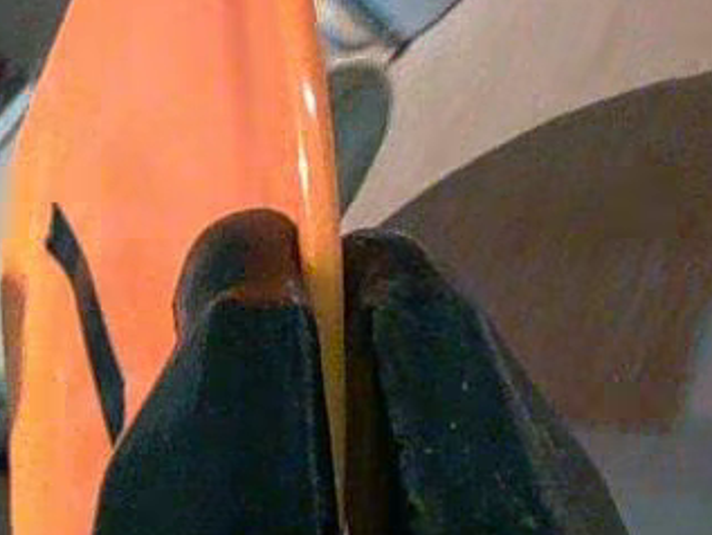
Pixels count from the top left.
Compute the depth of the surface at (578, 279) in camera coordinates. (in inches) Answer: 9.9
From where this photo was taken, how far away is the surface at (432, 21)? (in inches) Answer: 18.0
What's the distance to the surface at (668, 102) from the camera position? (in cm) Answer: 27.2
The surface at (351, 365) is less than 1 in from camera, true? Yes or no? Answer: no
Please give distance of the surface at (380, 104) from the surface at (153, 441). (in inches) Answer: 15.1
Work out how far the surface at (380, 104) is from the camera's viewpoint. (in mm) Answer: 437
